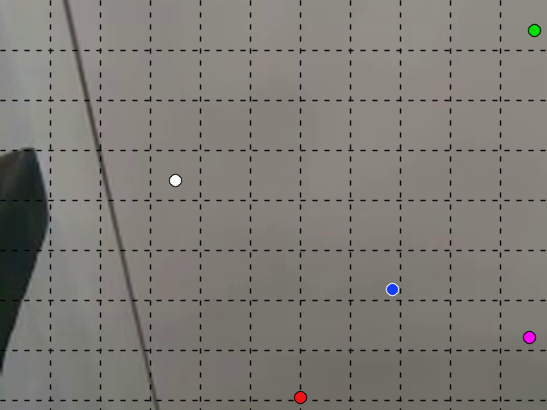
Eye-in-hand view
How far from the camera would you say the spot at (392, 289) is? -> That's 566 mm.
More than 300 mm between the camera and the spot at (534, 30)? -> yes
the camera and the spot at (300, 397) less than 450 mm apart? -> no
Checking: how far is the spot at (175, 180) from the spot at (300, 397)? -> My estimate is 230 mm.
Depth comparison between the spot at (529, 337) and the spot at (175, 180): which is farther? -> The spot at (529, 337), by depth.
